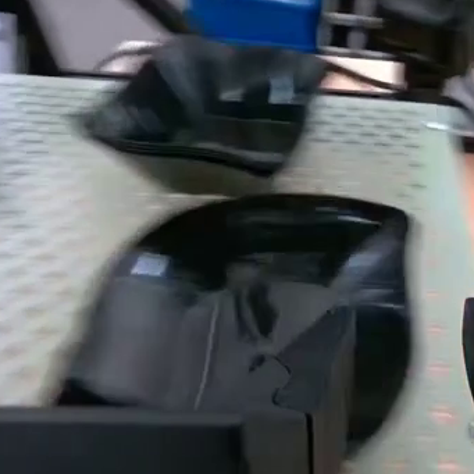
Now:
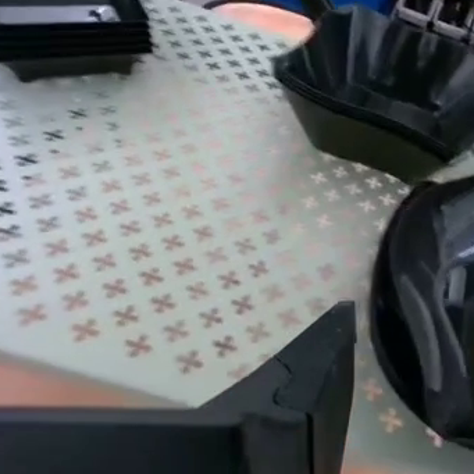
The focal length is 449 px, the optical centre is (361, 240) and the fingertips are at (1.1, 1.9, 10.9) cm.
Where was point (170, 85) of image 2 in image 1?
[2, 165]
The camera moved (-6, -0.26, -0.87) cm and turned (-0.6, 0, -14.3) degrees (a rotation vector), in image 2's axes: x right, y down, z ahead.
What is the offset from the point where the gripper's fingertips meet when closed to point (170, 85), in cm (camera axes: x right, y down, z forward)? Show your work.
Same point in image 1: (2, 165)
Lens distortion: small
With the camera's turn undone = (2, 165) rotated by (0.6, 0, 14.3) degrees = (31, 74)
Shift in x = 31 − 170 = -139 px
Pixels from centre = 31 − 361 = -330 px
Depth = (focal length × move right − pixels from centre × move ahead) ÷ shift = (449 × (-6) − (-330) × (-0.87)) ÷ (-139) = (-2694 − 287.1) ÷ (-139) = -2981.1 ÷ (-139) = 21.4 cm
Right of the camera = (x − centre x) × depth ÷ focal length = (170 − 361) × 21.4 ÷ 449 = -9.1 cm
Down from the camera = (y − centre y) × depth ÷ focal length = (85 − 240) × 21.4 ÷ 449 = -7.4 cm
Offset = (right, down, depth) − fingertips = (-9.1, -7.4, 21.4) − (1.1, 1.9, 10.9) = (-10.2, -9.3, 10.5) cm
Would the fingertips close on that exact spot? no
